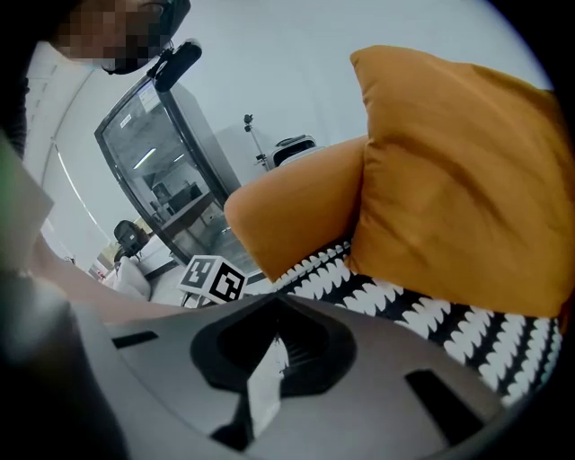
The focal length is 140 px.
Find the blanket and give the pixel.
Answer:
(432, 319)

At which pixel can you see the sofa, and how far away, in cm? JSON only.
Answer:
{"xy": [296, 202], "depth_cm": 19.2}

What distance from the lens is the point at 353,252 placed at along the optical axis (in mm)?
192

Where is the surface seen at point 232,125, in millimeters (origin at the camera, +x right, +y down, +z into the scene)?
(-354, -716, 783)

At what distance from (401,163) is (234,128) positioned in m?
1.041

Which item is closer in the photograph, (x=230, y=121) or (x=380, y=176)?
(x=380, y=176)

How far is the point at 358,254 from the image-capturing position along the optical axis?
0.178 meters

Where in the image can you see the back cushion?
[458,171]

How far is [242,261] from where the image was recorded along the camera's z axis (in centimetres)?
71.8

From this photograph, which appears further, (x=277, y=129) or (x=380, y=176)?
(x=277, y=129)

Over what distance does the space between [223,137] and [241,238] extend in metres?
0.950

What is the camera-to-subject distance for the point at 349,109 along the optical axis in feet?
1.972

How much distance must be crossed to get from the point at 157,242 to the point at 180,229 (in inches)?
36.06

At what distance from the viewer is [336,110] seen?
674 millimetres

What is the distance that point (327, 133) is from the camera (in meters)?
0.853

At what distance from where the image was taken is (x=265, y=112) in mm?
770

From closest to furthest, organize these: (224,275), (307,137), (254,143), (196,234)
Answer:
(224,275) < (196,234) < (307,137) < (254,143)

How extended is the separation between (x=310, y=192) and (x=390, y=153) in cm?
11.4

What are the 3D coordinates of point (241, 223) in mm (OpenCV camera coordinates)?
(-64, -7, 203)

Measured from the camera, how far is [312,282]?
21.3cm
